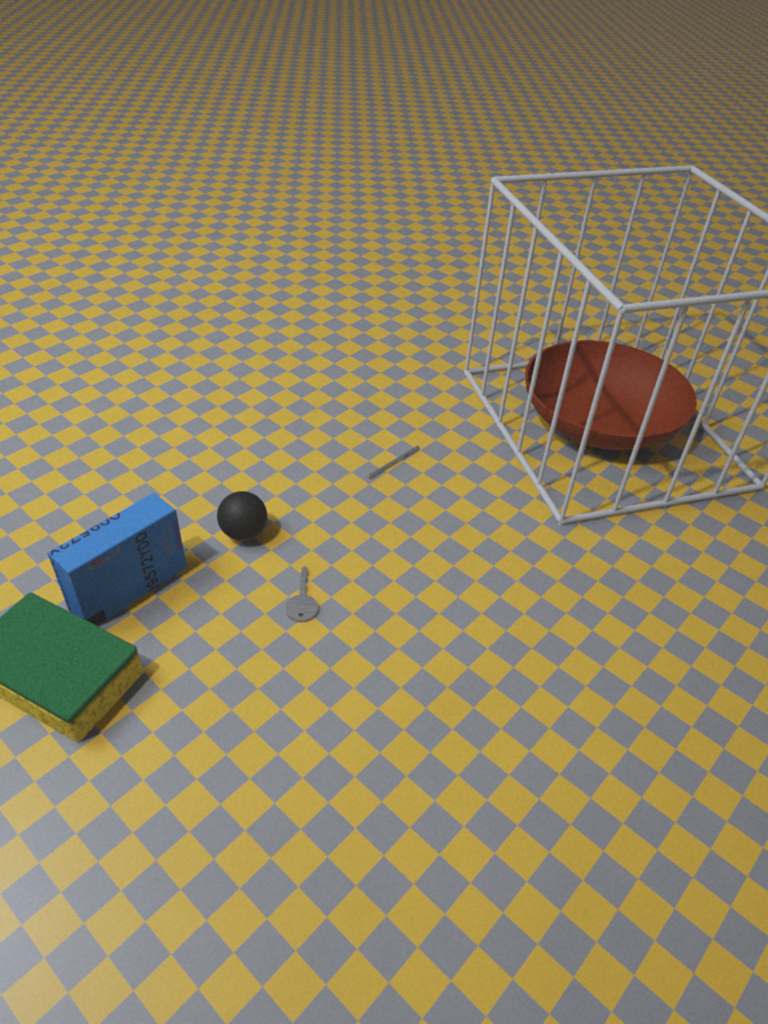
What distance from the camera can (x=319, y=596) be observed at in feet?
2.036

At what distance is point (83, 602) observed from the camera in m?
0.565

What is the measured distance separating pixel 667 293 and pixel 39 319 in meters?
0.809

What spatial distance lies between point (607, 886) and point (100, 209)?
1118 mm

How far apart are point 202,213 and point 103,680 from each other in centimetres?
85.6

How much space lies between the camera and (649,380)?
2.729ft

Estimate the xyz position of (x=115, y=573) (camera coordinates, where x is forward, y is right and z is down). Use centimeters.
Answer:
(57.5, -20.2, 4.6)

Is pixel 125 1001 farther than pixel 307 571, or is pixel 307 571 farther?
pixel 307 571

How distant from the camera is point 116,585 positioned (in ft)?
1.911

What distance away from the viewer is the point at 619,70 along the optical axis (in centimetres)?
189.3

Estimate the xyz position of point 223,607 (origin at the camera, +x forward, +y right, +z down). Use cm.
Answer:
(60.8, -12.8, 7.6)

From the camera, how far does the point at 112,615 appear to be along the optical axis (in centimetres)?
59.7

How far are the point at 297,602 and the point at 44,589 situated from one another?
0.204m

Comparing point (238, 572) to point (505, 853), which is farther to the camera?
point (238, 572)

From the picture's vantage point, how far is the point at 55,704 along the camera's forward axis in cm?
50.3

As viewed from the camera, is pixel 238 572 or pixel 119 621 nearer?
pixel 119 621

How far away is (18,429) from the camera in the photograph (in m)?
0.758
